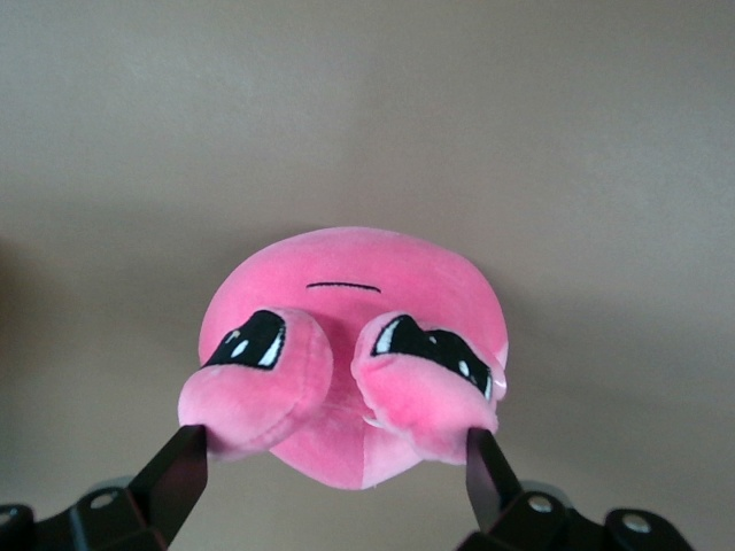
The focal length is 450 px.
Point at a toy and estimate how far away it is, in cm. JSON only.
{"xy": [384, 362], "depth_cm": 14.3}
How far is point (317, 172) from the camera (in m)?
0.318
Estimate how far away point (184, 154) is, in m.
0.324
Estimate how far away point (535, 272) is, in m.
0.319
